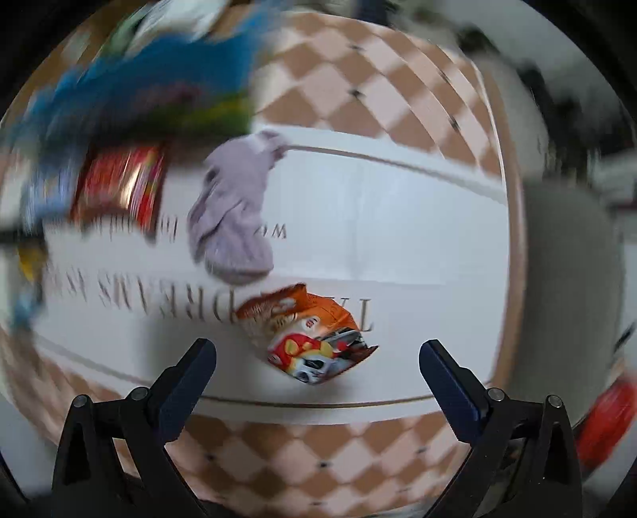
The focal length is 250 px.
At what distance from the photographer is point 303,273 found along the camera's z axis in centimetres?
17.5

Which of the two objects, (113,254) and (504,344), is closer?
(113,254)

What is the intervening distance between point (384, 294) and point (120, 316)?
21.9 cm

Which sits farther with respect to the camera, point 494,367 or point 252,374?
point 494,367

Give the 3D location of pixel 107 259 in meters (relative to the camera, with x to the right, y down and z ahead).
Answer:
(-0.178, -0.008, 0.150)

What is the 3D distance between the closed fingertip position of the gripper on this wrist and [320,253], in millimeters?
67

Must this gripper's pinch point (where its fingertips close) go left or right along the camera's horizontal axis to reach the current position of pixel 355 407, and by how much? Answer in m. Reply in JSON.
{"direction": "right", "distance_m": 0.031}

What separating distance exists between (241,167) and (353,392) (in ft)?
0.647

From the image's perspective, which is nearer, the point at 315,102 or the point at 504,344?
the point at 315,102

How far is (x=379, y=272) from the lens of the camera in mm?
182

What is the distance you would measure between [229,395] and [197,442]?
0.230ft

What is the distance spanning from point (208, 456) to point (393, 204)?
0.922 feet

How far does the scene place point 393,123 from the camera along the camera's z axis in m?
0.183

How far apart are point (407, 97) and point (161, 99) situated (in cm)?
21.4

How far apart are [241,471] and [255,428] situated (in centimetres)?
6.8

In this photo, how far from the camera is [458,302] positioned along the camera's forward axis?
0.632 ft

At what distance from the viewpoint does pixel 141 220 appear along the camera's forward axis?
0.501ft

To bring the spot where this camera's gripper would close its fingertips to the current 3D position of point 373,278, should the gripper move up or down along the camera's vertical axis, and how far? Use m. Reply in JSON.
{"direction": "up", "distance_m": 0.030}

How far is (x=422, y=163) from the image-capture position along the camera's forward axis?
7.36 inches

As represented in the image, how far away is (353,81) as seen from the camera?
0.581 ft

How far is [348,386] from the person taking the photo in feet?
0.594

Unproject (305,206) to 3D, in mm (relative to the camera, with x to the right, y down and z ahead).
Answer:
(-9, -45, 174)

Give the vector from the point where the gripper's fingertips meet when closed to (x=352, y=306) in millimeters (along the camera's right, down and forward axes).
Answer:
(24, -9, 50)

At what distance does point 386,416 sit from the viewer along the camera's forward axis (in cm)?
18.8

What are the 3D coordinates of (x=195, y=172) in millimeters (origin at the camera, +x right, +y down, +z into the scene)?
(-94, -74, 161)
